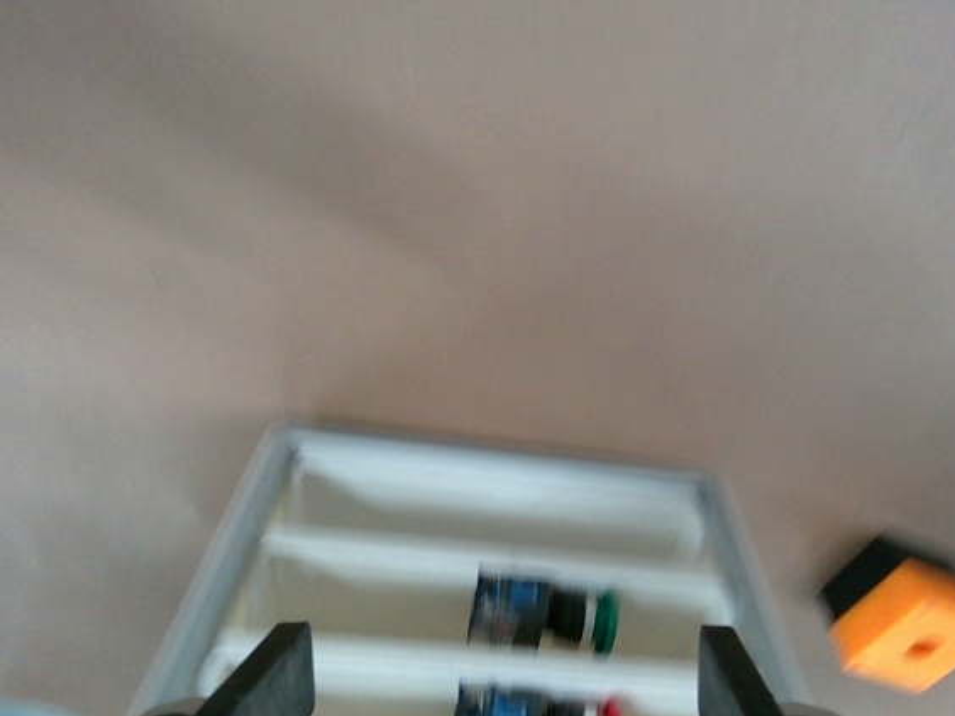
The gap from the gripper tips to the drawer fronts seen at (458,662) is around 15cm.
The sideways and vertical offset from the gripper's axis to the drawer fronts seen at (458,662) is 3cm left and 6cm down.
